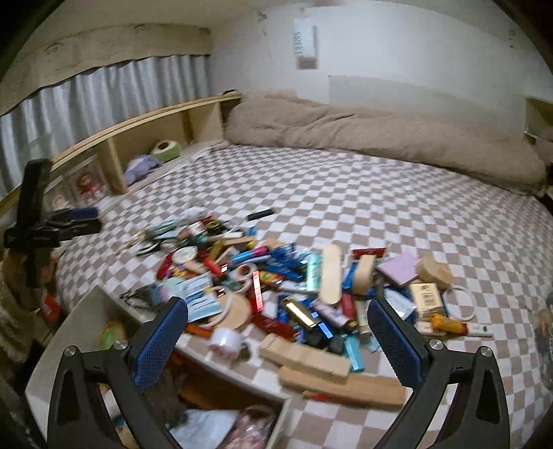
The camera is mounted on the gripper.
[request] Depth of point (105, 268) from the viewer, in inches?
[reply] 15.7 in
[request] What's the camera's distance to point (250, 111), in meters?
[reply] 1.050 m
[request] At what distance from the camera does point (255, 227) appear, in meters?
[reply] 0.529 m
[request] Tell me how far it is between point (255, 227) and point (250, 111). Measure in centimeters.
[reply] 87.1 cm
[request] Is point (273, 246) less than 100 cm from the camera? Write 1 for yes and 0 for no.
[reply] 1
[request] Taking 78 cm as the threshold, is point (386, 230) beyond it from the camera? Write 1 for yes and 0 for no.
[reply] 0
